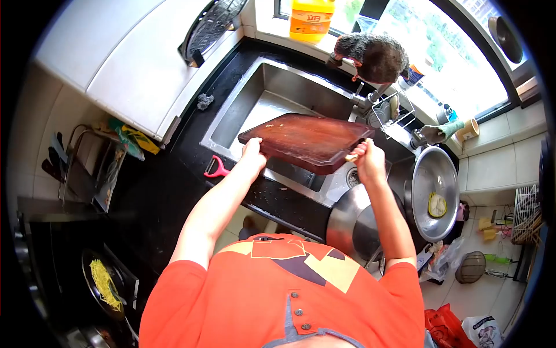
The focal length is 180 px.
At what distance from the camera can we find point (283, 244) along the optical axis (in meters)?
0.32

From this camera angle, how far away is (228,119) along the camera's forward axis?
59.3 centimetres

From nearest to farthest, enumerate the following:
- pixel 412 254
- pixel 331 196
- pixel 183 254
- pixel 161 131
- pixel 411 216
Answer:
1. pixel 183 254
2. pixel 412 254
3. pixel 161 131
4. pixel 411 216
5. pixel 331 196

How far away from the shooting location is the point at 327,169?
0.37 metres

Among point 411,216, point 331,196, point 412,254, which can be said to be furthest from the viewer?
point 331,196

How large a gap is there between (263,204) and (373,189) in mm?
315

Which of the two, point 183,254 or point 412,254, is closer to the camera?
point 183,254

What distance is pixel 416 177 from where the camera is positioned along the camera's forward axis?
0.53 meters

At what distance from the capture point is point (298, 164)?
1.306 ft

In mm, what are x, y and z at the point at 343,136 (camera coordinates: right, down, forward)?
(173, -123, 462)

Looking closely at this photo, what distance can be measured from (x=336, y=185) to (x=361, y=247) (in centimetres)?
30.7

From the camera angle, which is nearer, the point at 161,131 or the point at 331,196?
the point at 161,131

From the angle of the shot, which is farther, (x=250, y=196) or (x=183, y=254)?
(x=250, y=196)

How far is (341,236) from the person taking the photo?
512 mm

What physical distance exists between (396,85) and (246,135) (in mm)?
598

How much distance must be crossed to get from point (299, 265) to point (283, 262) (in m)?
0.03

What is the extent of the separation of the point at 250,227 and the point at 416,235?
3.479 feet

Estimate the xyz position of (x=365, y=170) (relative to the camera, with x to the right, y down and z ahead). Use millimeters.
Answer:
(185, -22, 360)

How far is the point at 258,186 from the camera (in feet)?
1.77

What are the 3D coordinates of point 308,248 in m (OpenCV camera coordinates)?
(0.053, 0.127, 0.318)

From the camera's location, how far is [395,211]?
327 mm

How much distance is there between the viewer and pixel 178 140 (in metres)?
0.55

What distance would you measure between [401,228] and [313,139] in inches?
12.56
